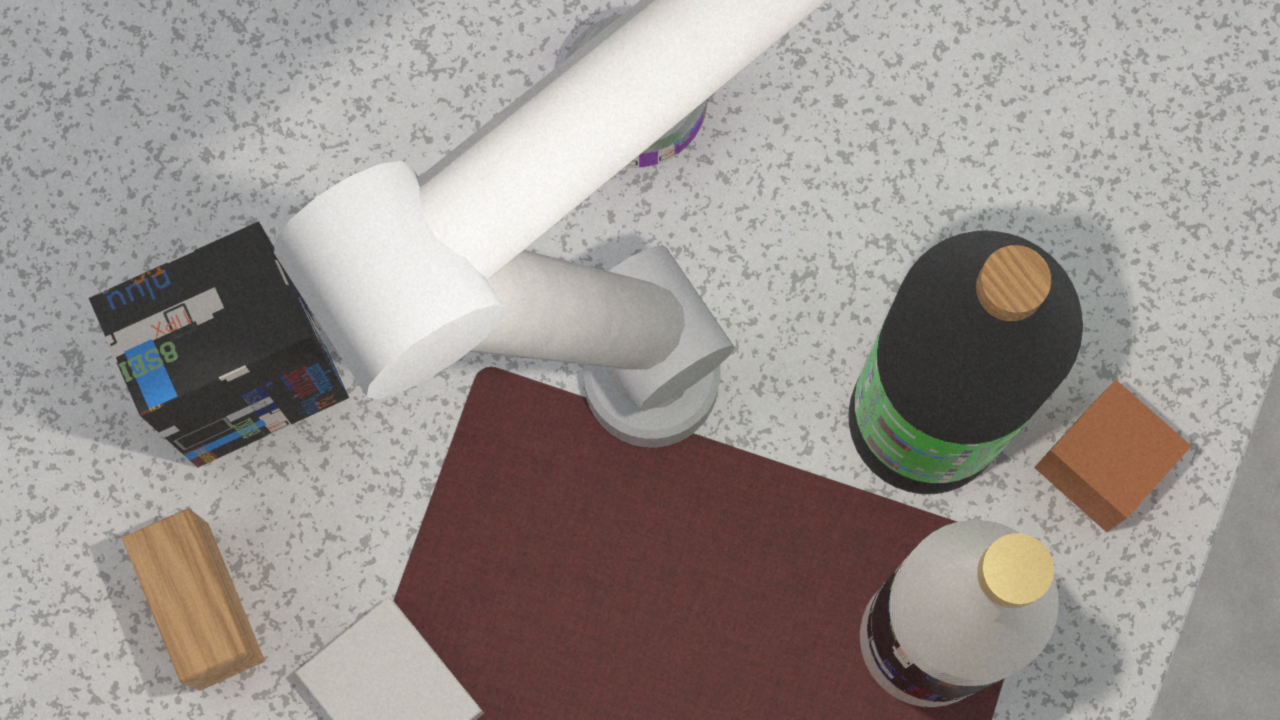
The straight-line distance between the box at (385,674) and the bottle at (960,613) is 0.35m.
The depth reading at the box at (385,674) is 1.22m.
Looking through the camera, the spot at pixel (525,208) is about 0.80m away.
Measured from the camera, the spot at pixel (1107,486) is 1.21m away.
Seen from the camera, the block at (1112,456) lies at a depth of 1.22m.
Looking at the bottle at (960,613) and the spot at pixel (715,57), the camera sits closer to the spot at pixel (715,57).
